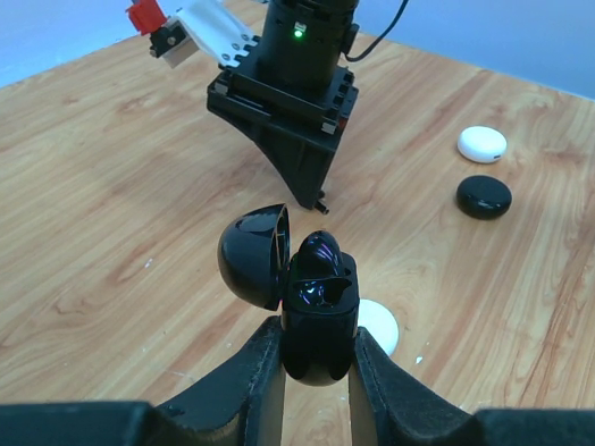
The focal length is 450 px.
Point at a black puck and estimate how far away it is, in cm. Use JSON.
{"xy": [483, 195], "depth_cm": 39.4}
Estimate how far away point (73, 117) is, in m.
0.484
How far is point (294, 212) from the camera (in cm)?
39.5
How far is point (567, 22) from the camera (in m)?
0.609
